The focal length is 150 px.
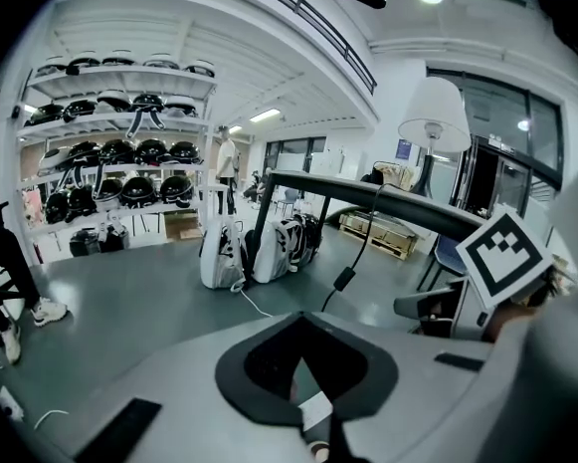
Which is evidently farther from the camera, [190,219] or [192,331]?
[190,219]

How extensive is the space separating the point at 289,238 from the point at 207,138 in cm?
118.6

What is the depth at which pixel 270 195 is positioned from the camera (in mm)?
742

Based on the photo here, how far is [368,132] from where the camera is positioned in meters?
2.957

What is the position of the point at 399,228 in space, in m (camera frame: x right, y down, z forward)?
(1.674, -0.060, 1.956)

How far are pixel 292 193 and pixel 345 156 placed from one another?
167.9 centimetres

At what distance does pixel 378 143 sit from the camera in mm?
2839

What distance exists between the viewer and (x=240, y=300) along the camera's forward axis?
84.0 centimetres

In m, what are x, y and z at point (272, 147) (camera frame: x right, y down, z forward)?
(-0.701, -3.355, 5.622)

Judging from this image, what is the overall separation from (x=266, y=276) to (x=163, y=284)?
0.704m

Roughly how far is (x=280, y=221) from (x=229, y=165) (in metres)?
2.156

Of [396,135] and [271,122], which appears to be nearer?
[396,135]

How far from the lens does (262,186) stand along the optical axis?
14.769ft

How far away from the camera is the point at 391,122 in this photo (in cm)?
254.3

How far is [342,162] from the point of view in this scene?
3332 millimetres

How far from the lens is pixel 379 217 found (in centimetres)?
223.3

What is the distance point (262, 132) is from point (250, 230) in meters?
5.868

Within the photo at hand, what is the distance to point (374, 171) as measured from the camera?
2764 mm

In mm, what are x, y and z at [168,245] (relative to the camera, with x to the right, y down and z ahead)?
(-1182, 124, 1263)

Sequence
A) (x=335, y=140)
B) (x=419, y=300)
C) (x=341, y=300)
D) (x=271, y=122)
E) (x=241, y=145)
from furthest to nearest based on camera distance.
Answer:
(x=241, y=145) → (x=271, y=122) → (x=335, y=140) → (x=341, y=300) → (x=419, y=300)

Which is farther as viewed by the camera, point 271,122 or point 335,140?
point 271,122

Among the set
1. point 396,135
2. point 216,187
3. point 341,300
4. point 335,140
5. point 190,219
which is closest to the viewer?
point 341,300

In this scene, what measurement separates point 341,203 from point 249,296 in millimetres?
2909
